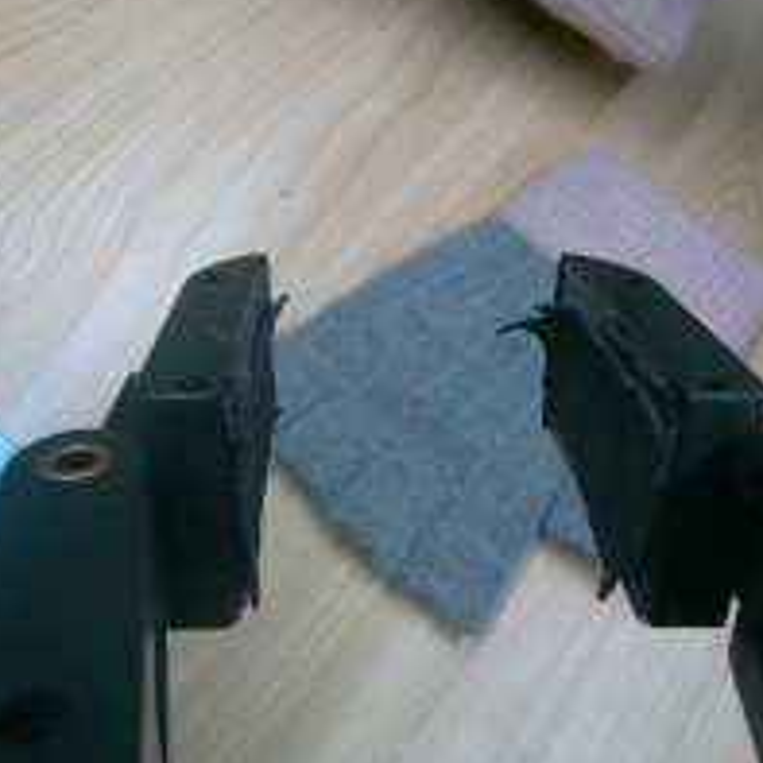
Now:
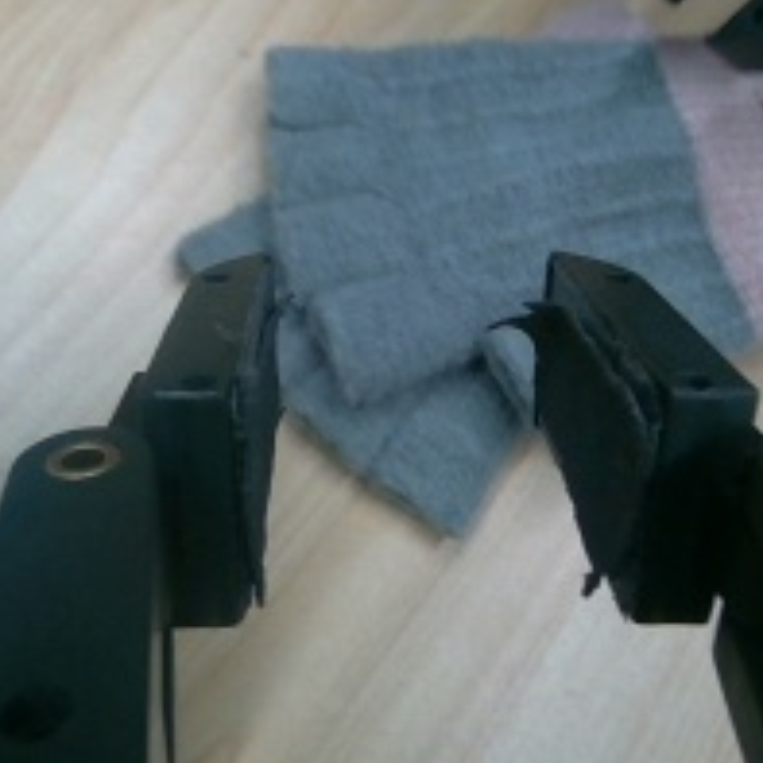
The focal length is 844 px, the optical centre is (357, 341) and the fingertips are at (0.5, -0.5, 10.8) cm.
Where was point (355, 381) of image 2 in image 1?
[383, 494]
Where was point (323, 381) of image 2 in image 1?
[355, 494]
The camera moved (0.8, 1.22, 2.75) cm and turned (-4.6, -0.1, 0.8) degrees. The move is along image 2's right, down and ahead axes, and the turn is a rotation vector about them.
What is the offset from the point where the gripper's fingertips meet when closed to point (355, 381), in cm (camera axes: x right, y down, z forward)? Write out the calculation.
Same point in image 1: (383, 494)
Lens distortion: small
Without the rotation = (383, 494) rotated by (4.6, 0.1, -0.8) degrees = (386, 424)
Parallax in y = 424 - 381 = 43 px
Pixels from centre = 424 - 341 = 83 px
Depth = (focal length × move down - pixels from centre × move ahead) / parallax = (844 × 1.22 - 83 × 2.75) / 43 = (1029.68 - 228.25) / 43 = 801.43 / 43 = 18.6 cm
Right of the camera = (x - centre x) × depth / focal length = (355 - 357) × 18.6 / 844 = 0.0 cm
Down from the camera = (y - centre y) × depth / focal length = (381 - 341) × 18.6 / 844 = 0.9 cm
From the fingertips = (right, down, depth) - fingertips = (0.0, 0.9, 18.6) - (0.5, -0.5, 10.8) = (-0.5, 1.4, 7.8) cm
Between the fingers? no
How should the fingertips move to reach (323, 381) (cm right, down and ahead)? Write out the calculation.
Same point in image 1: (355, 494)
Lens distortion: small
Without the rotation = (355, 494) rotated by (4.6, 0.1, -0.8) degrees = (358, 425)
Parallax in y = 425 - 381 = 44 px
Pixels from centre = 425 - 341 = 84 px
Depth = (focal length × move down - pixels from centre × move ahead) / parallax = (844 × 1.22 - 84 × 2.75) / 44 = (1029.68 - 231) / 44 = 798.68 / 44 = 18.2 cm
Right of the camera = (x - centre x) × depth / focal length = (323 - 357) × 18.2 / 844 = -0.7 cm
Down from the camera = (y - centre y) × depth / focal length = (381 - 341) × 18.2 / 844 = 0.9 cm
From the fingertips = (right, down, depth) - fingertips = (-0.7, 0.9, 18.2) - (0.5, -0.5, 10.8) = (-1.2, 1.4, 7.4) cm
Between the fingers? no
